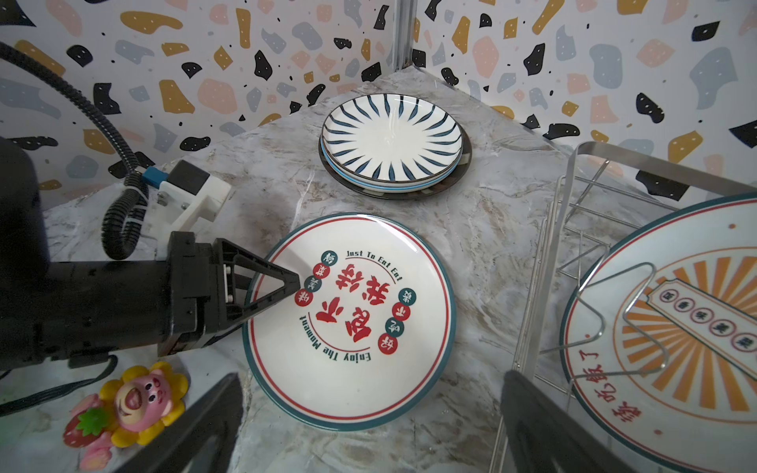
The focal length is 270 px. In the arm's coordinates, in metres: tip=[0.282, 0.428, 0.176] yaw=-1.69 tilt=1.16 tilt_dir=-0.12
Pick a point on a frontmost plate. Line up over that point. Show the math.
Frontmost plate: at (348, 349)
Going straight down, the gripper lands at: (370, 428)
Error right in the picture ≈ -0.021 m
Error up in the picture ≈ 0.058 m
Picture right, in the arm's axes = (cos(yaw), sin(yaw)) = (cos(-1.69), sin(-1.69)) = (-0.119, -0.993)
Picture up, in the arm's axes = (-sin(yaw), cos(yaw)) = (0.993, -0.119)
Move = error right × picture right + error up × picture up = -0.021 × (-0.119, -0.993) + 0.058 × (0.993, -0.119) = (0.060, 0.014) m
Goal = tip + move = (0.282, 0.428) + (0.060, 0.014) = (0.342, 0.442) m
Length of the move = √(0.060² + 0.014²) = 0.062 m
Lined up already (within 0.02 m)? 0.062 ≥ 0.02, so no
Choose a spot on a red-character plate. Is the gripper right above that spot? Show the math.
Red-character plate: at (682, 412)
Going straight down, the gripper lands at: (370, 428)
Error right in the picture ≈ 0.182 m
Error up in the picture ≈ 0.000 m
Picture right, in the arm's axes = (cos(yaw), sin(yaw)) = (cos(-1.69), sin(-1.69)) = (-0.119, -0.993)
Picture up, in the arm's axes = (-sin(yaw), cos(yaw)) = (0.993, -0.119)
Move = error right × picture right + error up × picture up = 0.182 × (-0.119, -0.993) + 0.000 × (0.993, -0.119) = (-0.022, -0.181) m
Goal = tip + move = (0.282, 0.428) + (-0.022, -0.181) = (0.260, 0.247) m
Length of the move = √((-0.022)² + (-0.181)²) = 0.182 m
Lined up (within 0.02 m)? 0.182 ≥ 0.02, so no
